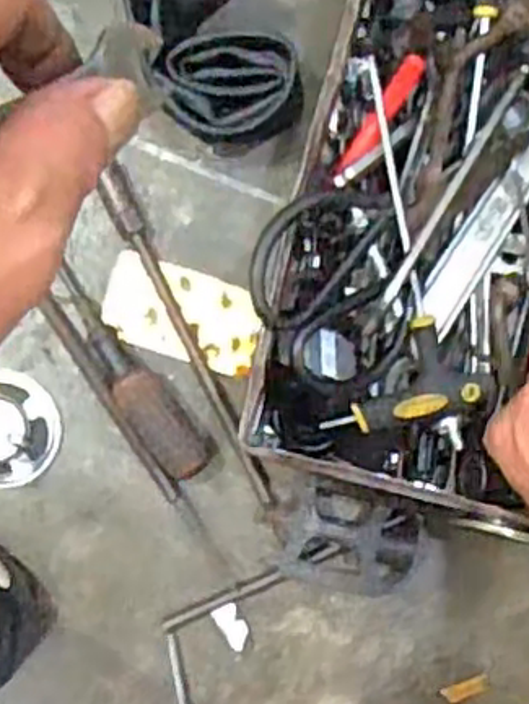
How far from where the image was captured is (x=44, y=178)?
0.694 feet

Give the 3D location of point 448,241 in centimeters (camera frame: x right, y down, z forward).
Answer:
(11.4, -6.8, 61.7)

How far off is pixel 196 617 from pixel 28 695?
12.2 cm

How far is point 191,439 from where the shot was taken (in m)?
0.639

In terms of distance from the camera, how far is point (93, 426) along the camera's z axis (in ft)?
2.170

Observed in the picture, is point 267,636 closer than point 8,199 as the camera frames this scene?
No

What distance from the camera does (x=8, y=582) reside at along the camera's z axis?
2.070ft

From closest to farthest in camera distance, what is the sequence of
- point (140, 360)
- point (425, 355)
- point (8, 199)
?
point (8, 199)
point (425, 355)
point (140, 360)

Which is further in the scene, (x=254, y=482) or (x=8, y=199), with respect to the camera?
(x=254, y=482)

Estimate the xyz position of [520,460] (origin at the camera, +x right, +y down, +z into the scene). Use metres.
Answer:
(0.135, 0.057, 0.510)

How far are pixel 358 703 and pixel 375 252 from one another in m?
0.305

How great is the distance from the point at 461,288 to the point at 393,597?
0.697ft

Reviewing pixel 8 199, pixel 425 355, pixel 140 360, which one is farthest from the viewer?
pixel 140 360

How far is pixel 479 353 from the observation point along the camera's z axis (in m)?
0.621

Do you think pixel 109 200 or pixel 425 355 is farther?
pixel 109 200

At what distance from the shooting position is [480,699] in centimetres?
65.2

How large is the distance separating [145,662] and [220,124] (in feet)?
1.145

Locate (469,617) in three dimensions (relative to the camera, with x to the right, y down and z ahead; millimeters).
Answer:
(141, 182, 656)

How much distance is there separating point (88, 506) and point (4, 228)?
48.7 centimetres

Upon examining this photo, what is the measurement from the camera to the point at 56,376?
0.662m

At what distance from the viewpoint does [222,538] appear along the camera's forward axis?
65.6cm

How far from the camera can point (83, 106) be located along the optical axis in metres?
0.240
